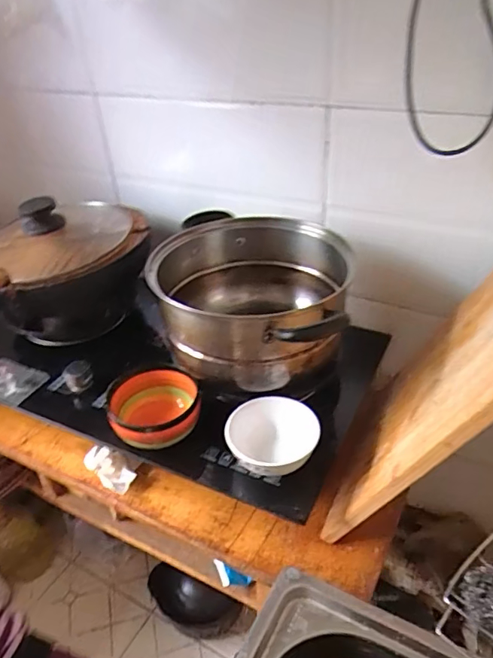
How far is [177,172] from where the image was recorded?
90.0 centimetres

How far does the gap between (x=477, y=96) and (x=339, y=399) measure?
1.817 feet

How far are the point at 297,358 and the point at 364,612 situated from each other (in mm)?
293

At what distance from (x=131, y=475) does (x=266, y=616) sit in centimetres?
28.1

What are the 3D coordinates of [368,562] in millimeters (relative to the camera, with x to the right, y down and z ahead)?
(154, 296, 615)

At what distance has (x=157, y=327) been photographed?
3.298ft

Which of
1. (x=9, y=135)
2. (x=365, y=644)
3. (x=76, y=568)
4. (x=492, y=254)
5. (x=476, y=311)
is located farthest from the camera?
(x=76, y=568)

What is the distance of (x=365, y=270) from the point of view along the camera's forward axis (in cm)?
82.6

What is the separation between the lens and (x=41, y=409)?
0.72 meters

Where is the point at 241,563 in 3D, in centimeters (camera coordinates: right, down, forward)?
(-0.6, 30.1, 62.2)

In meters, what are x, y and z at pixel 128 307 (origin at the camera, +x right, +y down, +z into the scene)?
(-0.239, -0.042, 1.007)

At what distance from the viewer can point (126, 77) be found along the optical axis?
864mm

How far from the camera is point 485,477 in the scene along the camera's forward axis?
0.83m

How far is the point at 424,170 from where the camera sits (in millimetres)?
641

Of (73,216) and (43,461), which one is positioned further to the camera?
(73,216)

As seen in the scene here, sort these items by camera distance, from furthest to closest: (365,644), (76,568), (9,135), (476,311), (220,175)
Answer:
(76,568)
(9,135)
(220,175)
(476,311)
(365,644)

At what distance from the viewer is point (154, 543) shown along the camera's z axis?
810 mm

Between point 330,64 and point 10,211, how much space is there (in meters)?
0.88

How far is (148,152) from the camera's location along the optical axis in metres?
0.91

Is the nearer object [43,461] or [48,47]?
[43,461]

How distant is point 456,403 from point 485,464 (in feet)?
1.35

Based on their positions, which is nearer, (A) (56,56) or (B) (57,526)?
(A) (56,56)

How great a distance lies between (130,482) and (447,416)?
1.479 feet
